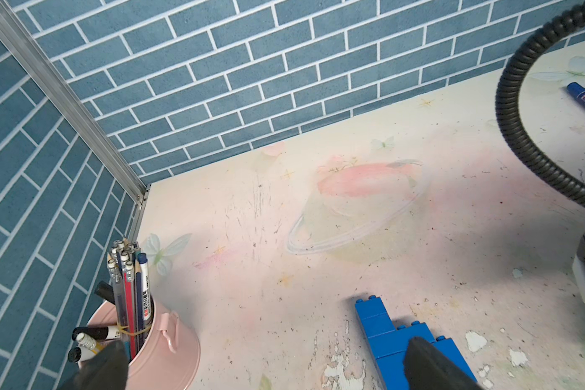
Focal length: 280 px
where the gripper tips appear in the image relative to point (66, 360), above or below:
above
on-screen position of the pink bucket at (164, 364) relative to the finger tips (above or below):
below
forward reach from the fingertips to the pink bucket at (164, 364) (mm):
135
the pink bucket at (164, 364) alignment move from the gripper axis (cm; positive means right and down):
[-11, 23]
